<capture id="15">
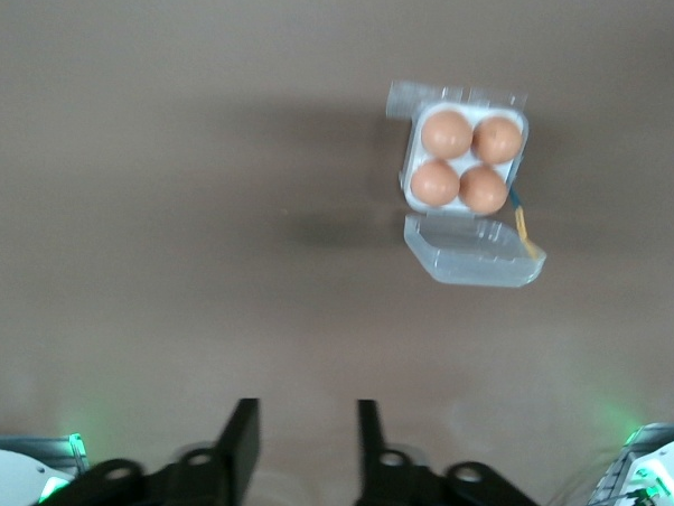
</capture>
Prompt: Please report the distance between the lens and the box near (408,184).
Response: 15.9 in

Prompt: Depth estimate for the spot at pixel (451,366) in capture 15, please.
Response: 22.4 in

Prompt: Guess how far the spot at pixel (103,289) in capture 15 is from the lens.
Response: 18.0 in

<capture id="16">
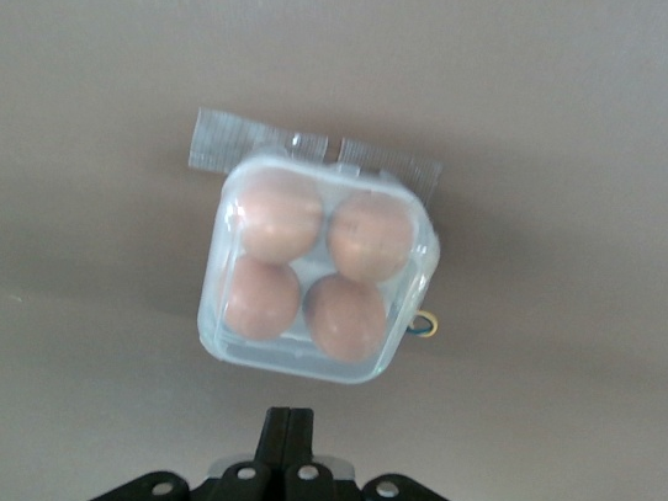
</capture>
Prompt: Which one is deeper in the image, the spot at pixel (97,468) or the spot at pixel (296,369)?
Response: the spot at pixel (97,468)

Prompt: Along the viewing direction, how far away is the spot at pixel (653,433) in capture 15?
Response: 27.4 in

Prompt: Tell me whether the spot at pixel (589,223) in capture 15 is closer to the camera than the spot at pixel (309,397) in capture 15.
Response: yes

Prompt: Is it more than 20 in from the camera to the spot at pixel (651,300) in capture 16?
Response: no

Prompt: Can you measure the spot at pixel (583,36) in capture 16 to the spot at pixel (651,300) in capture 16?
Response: 6.9 in

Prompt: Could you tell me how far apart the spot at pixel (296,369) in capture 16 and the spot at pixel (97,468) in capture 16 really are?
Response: 7.3 in

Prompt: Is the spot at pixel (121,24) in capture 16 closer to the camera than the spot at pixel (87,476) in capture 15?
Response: no

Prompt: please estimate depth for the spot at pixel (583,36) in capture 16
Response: 9.4 in

